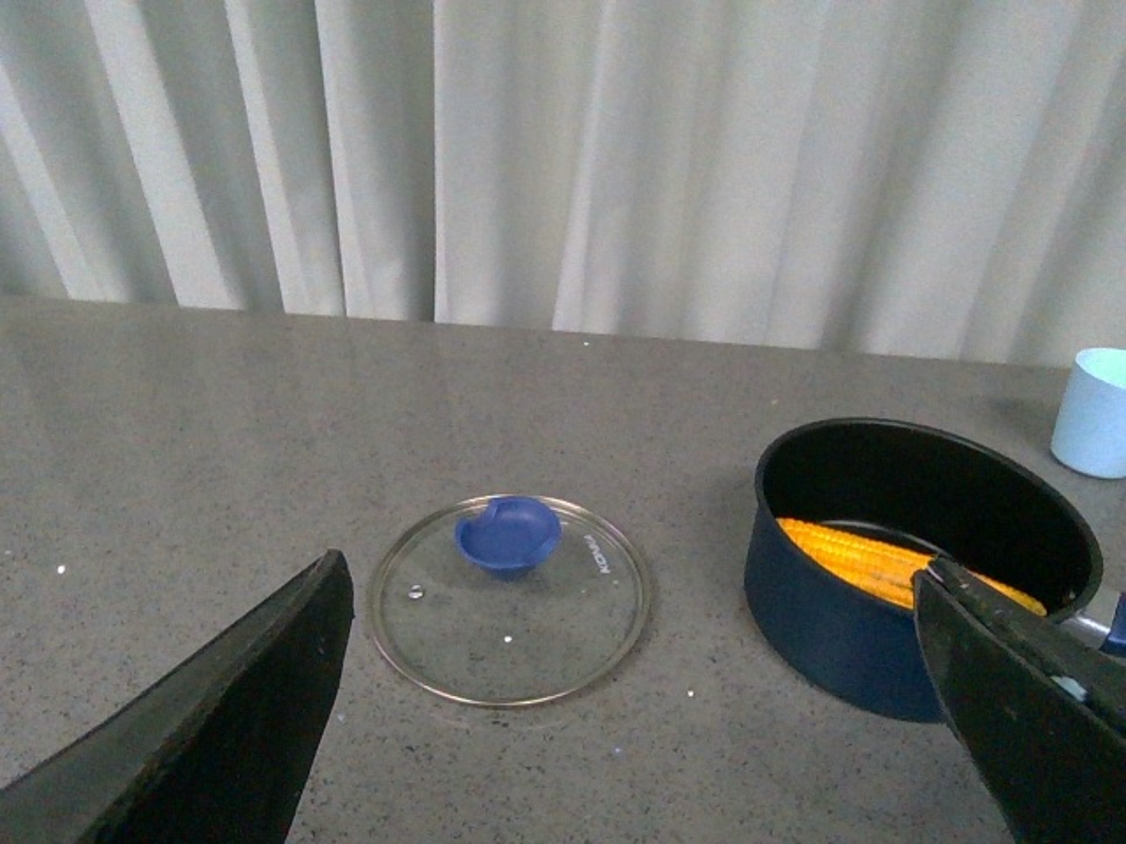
Operator: Suppose someone pokes the cup at <1088, 440> so it slides left in the picture; does it go away from the centre or toward the centre of the frame?
Robot: toward the centre
Operator: Someone meant to say 'the right one' of the corn at <877, 567> and the lid at <511, 598>, as the camera sees them, but said 'the left one' by mistake. Which did they intend, the corn at <877, 567> or the lid at <511, 598>?
Robot: the corn
Operator: A crop window starts centred on the image; to bring it closer to the pot at <908, 484>, should it slide right or left?
Robot: right
Operator: In a Ken Burns effect going from the lid at <511, 598> to the cup at <1088, 440>, does the view drift right or left?
Robot: right
Operator: Trimming the image upward from its lower edge, which of the lid at <511, 598> or the cup at <1088, 440> is the first to be trimmed off?
Robot: the lid
